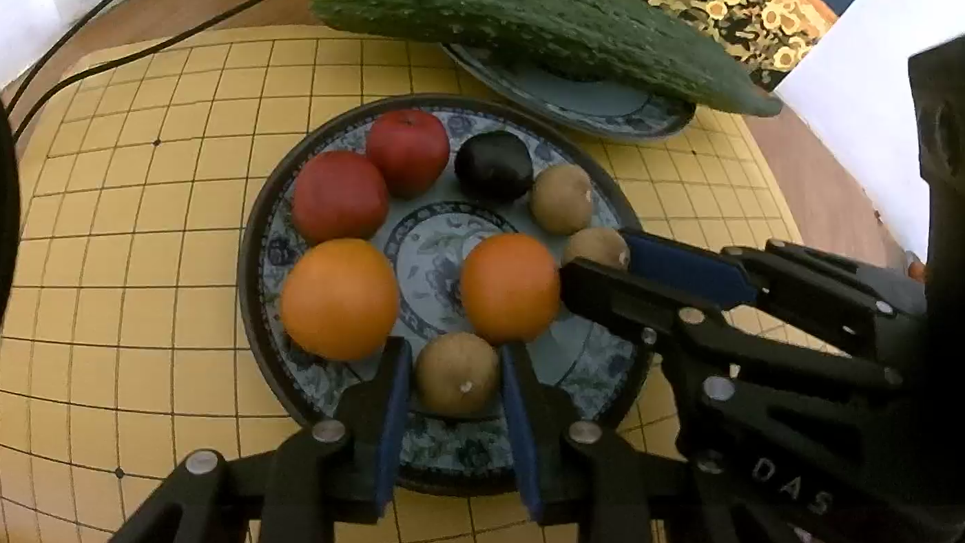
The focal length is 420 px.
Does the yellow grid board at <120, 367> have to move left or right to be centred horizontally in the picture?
Right
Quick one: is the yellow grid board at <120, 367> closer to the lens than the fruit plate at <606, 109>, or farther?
Closer
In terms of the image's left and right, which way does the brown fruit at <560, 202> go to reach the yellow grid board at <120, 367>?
Left
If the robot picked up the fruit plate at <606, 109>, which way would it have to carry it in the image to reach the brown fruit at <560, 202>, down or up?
Down
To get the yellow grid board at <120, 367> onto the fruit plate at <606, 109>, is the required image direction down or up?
Up
